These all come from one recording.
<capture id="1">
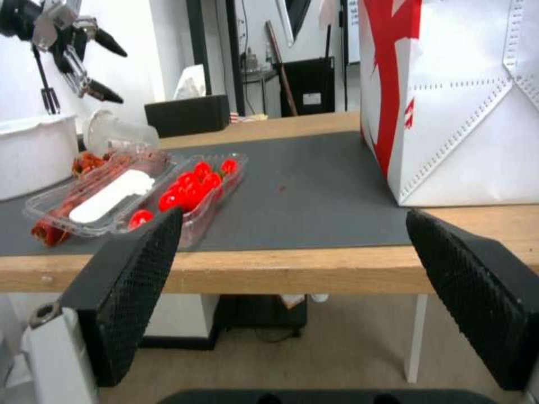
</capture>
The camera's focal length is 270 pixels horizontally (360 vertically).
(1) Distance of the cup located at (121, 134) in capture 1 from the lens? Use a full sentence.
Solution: The camera sees the cup located at (121, 134) in capture 1 at a depth of 58.2 centimeters.
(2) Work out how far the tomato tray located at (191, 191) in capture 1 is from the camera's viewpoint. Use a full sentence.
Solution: The distance between the lens and the tomato tray located at (191, 191) in capture 1 is 34.2 centimeters.
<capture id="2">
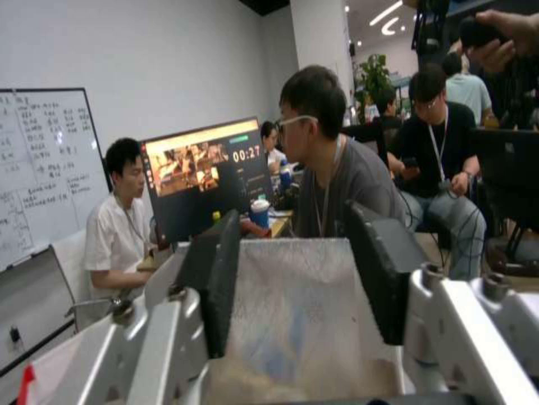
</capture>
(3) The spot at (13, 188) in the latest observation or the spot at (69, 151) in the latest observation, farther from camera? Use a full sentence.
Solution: Of the spot at (13, 188) in the latest observation and the spot at (69, 151) in the latest observation, the one with the larger depth is the spot at (69, 151) in the latest observation.
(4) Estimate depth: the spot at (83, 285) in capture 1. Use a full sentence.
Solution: The spot at (83, 285) in capture 1 sits 7.6 centimeters from the camera.
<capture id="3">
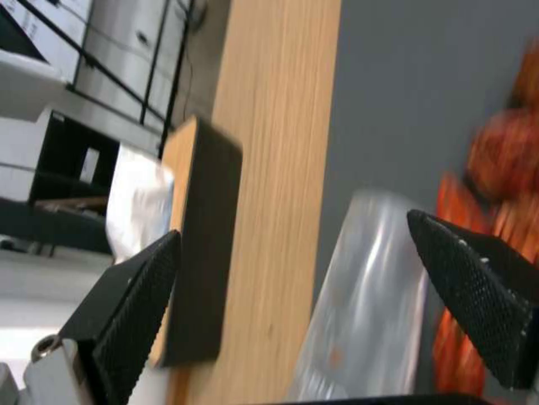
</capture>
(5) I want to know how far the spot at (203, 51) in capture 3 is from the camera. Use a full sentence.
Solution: Relative to the camera, the spot at (203, 51) in capture 3 sits at a depth of 227.4 centimeters.
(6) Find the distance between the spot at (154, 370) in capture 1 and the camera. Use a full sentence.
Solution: Looking through the camera, the spot at (154, 370) in capture 1 is about 115.7 centimeters away.
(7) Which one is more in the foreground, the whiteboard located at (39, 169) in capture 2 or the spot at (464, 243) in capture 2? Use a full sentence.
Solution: Measured from the camera, the closer of the whiteboard located at (39, 169) in capture 2 and the spot at (464, 243) in capture 2 is the spot at (464, 243) in capture 2.
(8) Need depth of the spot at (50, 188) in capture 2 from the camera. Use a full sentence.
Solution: The z-distance from the camera to the spot at (50, 188) in capture 2 is 205.1 centimeters.
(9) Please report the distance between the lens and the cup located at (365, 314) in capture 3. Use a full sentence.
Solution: The camera depth at the cup located at (365, 314) in capture 3 is 17.3 centimeters.
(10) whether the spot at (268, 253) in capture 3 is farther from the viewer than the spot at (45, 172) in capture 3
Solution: No.
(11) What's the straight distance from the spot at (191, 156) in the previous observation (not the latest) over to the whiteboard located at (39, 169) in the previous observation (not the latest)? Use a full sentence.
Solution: From the spot at (191, 156) in the previous observation (not the latest) to the whiteboard located at (39, 169) in the previous observation (not the latest) it is 152.3 centimeters.
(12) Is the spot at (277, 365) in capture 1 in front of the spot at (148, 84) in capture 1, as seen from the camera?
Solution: No.
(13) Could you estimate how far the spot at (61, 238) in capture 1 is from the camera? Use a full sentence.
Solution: Measured from the camera, the spot at (61, 238) in capture 1 is 34.1 centimeters away.
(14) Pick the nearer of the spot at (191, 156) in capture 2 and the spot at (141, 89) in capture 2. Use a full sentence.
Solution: Of the spot at (191, 156) in capture 2 and the spot at (141, 89) in capture 2, the shallower in depth is the spot at (191, 156) in capture 2.
